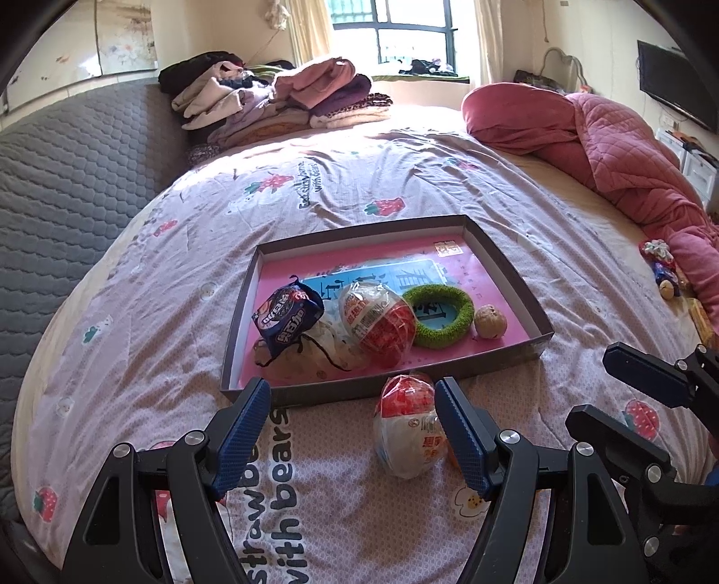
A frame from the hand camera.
How far back from the lens is the spot at pixel (411, 295) (cm)? Digits only.

27

Could you figure out which of the spot at pixel (246, 135) and the spot at pixel (539, 502) is farther away?

spot at pixel (246, 135)

Find the distance between the spot at pixel (360, 434) and the spot at pixel (539, 502). In cm, please. Digits only.

16

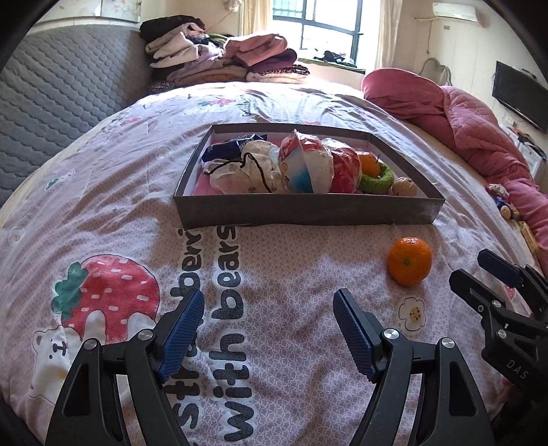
How far back from the lens is the spot at pixel (217, 283) (cm)? Digits only.

14

Could you figure out which of the spot at pixel (150, 204) and the spot at pixel (374, 311) is farther away?

spot at pixel (150, 204)

Find the distance between the spot at pixel (374, 311) and the spot at pixel (150, 204). In cm, please. Digits only.

24

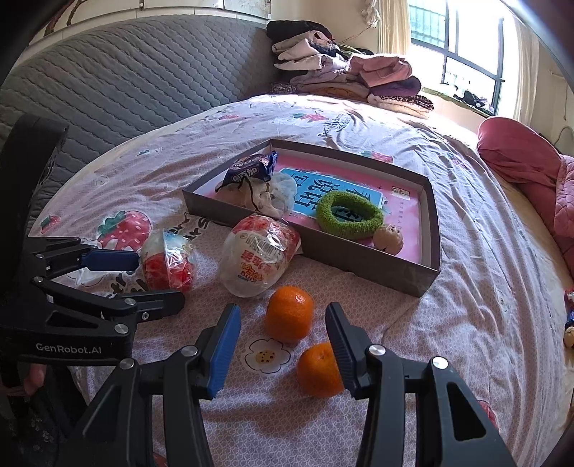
How far back from the lens is the spot at pixel (436, 104) (cm)? Digits only.

170

Could you figure out which of the spot at pixel (427, 147) and the spot at pixel (444, 234) is farther away?

spot at pixel (427, 147)

Find the distance between the spot at pixel (141, 367) and the spot at pixel (332, 365). In cm, please. Digits only.

11

